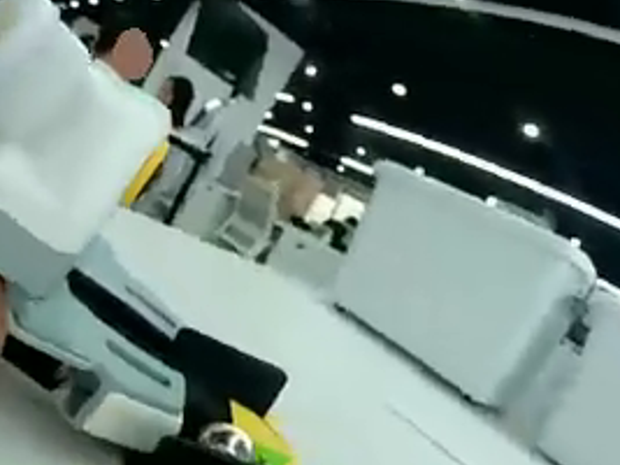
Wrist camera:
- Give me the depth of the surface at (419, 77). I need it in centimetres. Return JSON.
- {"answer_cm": 478.7}
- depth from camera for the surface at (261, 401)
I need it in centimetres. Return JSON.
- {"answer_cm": 18.9}
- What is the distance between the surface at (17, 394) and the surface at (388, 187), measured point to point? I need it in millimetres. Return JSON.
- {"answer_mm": 779}
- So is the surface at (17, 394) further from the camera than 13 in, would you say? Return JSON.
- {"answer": false}
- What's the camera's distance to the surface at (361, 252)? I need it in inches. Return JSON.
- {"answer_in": 35.2}
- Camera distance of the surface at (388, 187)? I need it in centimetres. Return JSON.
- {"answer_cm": 87.7}
